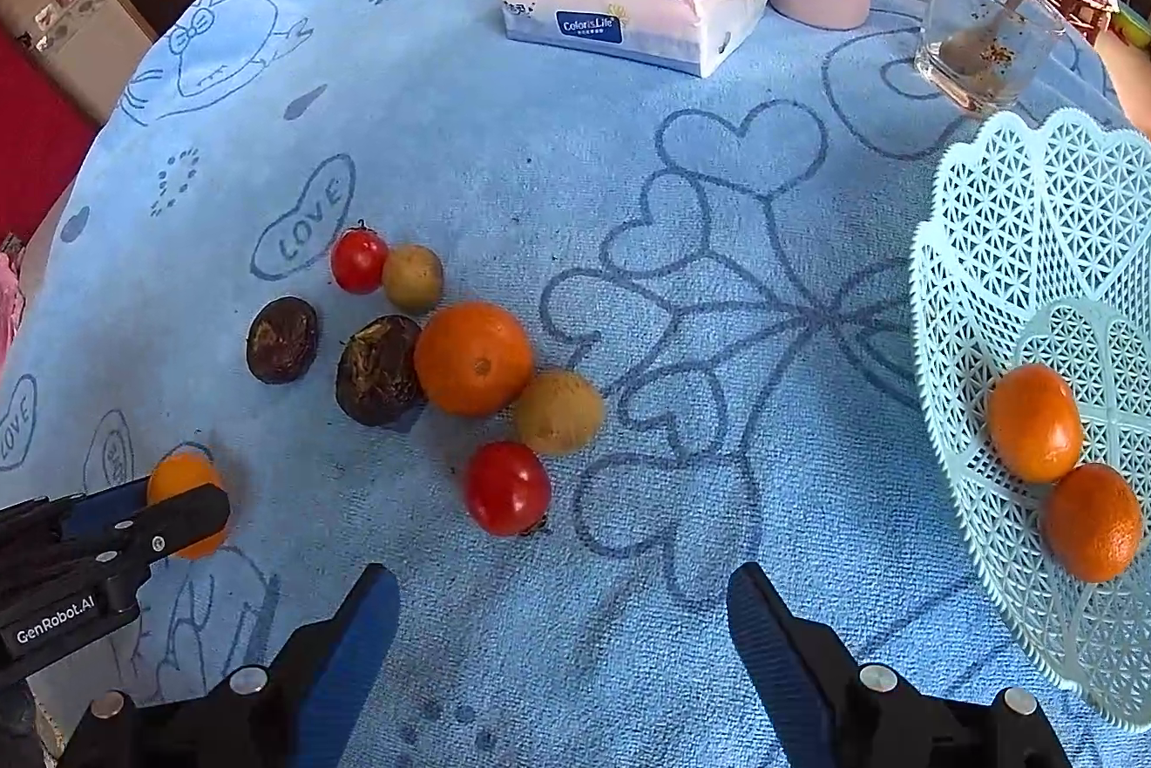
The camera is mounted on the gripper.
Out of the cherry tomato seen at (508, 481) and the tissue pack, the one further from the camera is the tissue pack.
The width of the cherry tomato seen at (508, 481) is 1.0 inches.
